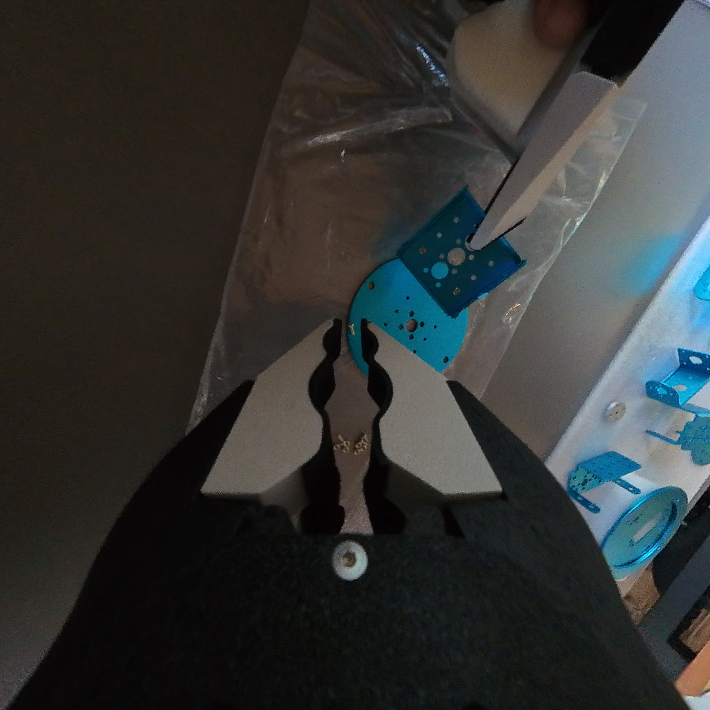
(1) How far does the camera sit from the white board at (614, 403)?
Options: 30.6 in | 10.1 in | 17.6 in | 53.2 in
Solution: 10.1 in
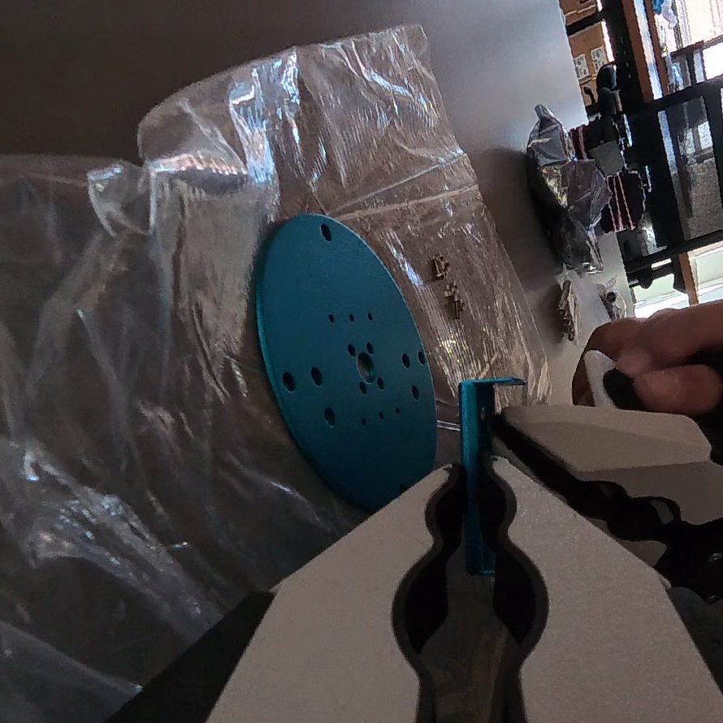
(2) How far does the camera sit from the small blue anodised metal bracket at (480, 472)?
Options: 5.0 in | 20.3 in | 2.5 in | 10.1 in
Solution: 5.0 in
